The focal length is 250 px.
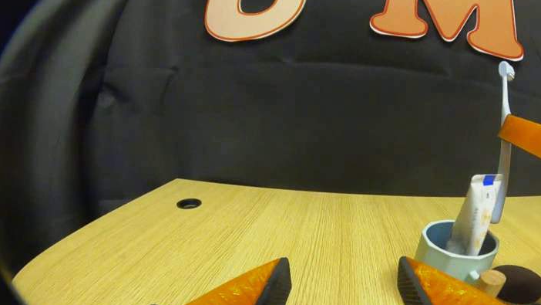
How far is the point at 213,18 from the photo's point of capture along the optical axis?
1.765ft

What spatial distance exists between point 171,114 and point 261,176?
321mm

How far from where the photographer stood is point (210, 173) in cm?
66.5

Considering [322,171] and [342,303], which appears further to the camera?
[322,171]

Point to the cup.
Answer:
(455,251)

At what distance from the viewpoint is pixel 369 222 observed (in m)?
0.42

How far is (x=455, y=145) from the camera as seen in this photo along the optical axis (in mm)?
448

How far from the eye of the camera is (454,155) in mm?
455

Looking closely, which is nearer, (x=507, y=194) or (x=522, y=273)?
(x=522, y=273)

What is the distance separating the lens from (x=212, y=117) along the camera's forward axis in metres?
0.61

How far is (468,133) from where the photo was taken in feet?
1.40

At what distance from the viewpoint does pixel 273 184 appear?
0.62 m

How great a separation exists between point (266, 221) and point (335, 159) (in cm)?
22.8

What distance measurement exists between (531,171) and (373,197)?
1.549ft

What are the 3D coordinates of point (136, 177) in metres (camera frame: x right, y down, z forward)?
(-0.472, 0.087, 0.763)

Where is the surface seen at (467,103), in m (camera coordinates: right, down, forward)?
(0.425, -0.137, 0.410)

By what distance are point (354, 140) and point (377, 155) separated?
0.07 meters

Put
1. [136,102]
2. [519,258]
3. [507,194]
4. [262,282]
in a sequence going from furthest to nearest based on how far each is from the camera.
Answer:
[136,102]
[507,194]
[519,258]
[262,282]
